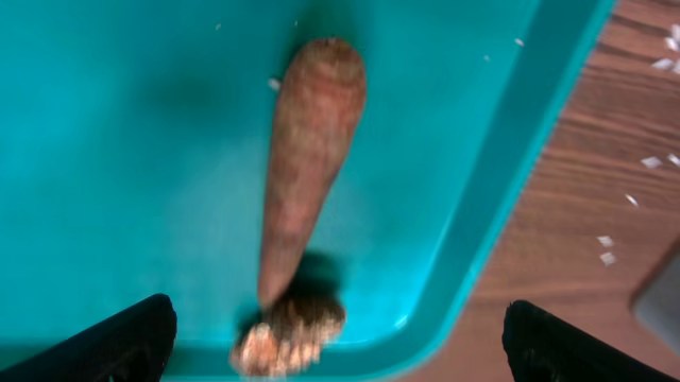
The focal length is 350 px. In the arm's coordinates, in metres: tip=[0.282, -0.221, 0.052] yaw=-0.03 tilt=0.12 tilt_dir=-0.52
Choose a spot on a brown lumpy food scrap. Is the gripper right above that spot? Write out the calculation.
Brown lumpy food scrap: pixel (277, 350)
Where the gripper would land: (324, 203)
Offset right in the picture ≈ -0.023 m
Offset up in the picture ≈ -0.064 m
Picture right, in the arm's axes = (cos(yaw), sin(yaw)) = (cos(-0.03), sin(-0.03)) = (1.000, -0.030)
Picture up, in the arm's axes = (-sin(yaw), cos(yaw)) = (0.030, 1.000)
Move = offset right × picture right + offset up × picture up = -0.023 × (1.000, -0.030) + (-0.064) × (0.030, 1.000) = (-0.025, -0.063) m
Target = tip + move = (0.282, -0.221) + (-0.025, -0.063) = (0.257, -0.284) m
Distance to move = √((-0.025)² + (-0.063)²) = 0.068 m
Lined up (within 0.02 m)? 0.068 ≥ 0.02, so no
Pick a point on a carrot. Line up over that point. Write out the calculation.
Carrot: pixel (322, 96)
Where the gripper would land: (324, 203)
Offset right in the picture ≈ -0.002 m
Offset up in the picture ≈ 0.053 m
Picture right, in the arm's axes = (cos(yaw), sin(yaw)) = (cos(-0.03), sin(-0.03)) = (1.000, -0.030)
Picture up, in the arm's axes = (-sin(yaw), cos(yaw)) = (0.030, 1.000)
Move = offset right × picture right + offset up × picture up = -0.002 × (1.000, -0.030) + 0.053 × (0.030, 1.000) = (0.000, 0.053) m
Target = tip + move = (0.282, -0.221) + (0.000, 0.053) = (0.282, -0.168) m
Distance to move = √(0.000² + 0.053²) = 0.053 m
Already lined up (within 0.02 m)? 0.053 ≥ 0.02, so no
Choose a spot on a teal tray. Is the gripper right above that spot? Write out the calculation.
Teal tray: pixel (138, 99)
Where the gripper would land: (324, 203)
Offset right in the picture ≈ -0.063 m
Offset up in the picture ≈ 0.046 m
Picture right, in the arm's axes = (cos(yaw), sin(yaw)) = (cos(-0.03), sin(-0.03)) = (1.000, -0.030)
Picture up, in the arm's axes = (-sin(yaw), cos(yaw)) = (0.030, 1.000)
Move = offset right × picture right + offset up × picture up = -0.063 × (1.000, -0.030) + 0.046 × (0.030, 1.000) = (-0.062, 0.048) m
Target = tip + move = (0.282, -0.221) + (-0.062, 0.048) = (0.220, -0.173) m
Distance to move = √((-0.062)² + 0.048²) = 0.078 m
Lined up (within 0.02 m)? 0.078 ≥ 0.02, so no
